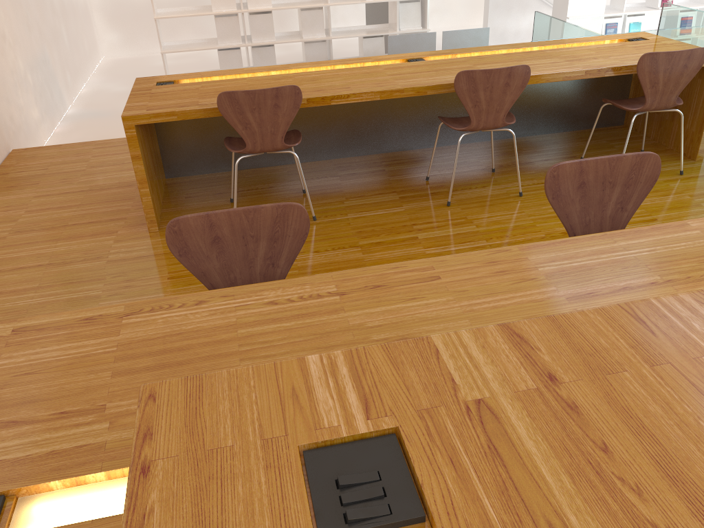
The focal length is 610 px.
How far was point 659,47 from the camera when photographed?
3.54m

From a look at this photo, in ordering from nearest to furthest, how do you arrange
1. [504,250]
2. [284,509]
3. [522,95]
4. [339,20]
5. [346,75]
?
[284,509]
[504,250]
[346,75]
[522,95]
[339,20]

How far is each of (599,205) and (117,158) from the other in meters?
4.13

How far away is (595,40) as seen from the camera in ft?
12.4

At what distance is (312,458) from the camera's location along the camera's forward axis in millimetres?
534

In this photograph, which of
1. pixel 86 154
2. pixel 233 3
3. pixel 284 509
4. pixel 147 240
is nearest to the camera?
pixel 284 509

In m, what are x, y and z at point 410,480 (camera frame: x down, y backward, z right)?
(0.18, -0.51, 0.05)

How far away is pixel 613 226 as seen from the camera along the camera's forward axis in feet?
6.43

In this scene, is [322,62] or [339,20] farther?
[339,20]

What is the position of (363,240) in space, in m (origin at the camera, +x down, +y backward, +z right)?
(-0.11, -2.93, 0.05)

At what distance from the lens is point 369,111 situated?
3781 millimetres

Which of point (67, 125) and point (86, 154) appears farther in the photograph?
point (67, 125)

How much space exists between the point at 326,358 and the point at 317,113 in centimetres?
325

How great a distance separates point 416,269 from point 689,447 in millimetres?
1018

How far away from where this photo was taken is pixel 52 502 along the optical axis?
985 mm

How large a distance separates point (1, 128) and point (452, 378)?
5606mm

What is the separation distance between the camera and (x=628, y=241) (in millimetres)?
1592

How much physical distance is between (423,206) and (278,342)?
2066 millimetres

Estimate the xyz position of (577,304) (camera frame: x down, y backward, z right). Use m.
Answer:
(0.09, -1.36, 0.50)

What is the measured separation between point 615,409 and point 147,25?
10687 millimetres

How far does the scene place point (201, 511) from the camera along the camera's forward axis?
49 centimetres

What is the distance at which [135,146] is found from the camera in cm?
287
